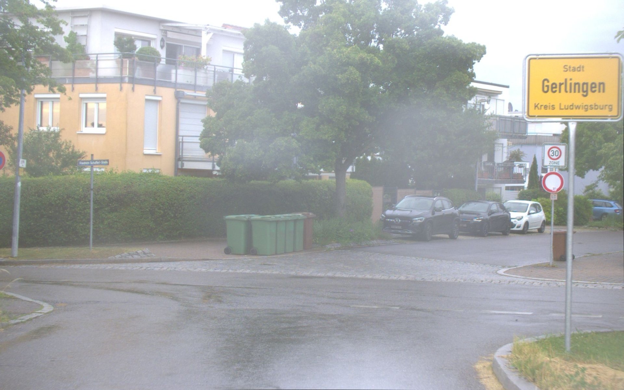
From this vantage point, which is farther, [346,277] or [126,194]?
[126,194]

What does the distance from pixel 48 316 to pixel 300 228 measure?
16.8m

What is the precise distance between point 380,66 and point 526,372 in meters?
23.4

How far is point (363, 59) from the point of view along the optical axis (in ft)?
105

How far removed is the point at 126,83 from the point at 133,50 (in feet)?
4.20

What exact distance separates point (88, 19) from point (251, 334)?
110ft

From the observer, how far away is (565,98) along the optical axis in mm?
10829

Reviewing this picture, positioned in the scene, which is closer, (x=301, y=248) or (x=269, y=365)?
(x=269, y=365)

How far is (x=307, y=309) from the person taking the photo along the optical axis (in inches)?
678

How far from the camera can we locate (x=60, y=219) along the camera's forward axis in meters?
35.0

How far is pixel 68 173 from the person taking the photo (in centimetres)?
3851

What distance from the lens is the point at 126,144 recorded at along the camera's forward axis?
40.9 metres

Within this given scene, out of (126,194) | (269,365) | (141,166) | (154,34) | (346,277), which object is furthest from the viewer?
(154,34)

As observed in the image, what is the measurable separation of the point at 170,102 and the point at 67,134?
13.9 ft

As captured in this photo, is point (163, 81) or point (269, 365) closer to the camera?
point (269, 365)

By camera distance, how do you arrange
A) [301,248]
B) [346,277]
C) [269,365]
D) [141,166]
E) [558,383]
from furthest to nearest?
1. [141,166]
2. [301,248]
3. [346,277]
4. [269,365]
5. [558,383]

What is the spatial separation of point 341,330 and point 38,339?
11.8 ft

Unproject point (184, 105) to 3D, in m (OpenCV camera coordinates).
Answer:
(-4.85, -3.26, 42.85)

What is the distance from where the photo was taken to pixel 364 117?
3206 cm

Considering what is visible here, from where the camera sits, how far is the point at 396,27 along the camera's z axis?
34719mm

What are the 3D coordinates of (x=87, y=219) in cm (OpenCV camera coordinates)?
(-689, 87, 3448)

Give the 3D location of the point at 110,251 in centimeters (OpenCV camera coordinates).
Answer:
(-526, 157, 2947)

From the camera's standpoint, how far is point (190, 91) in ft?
142
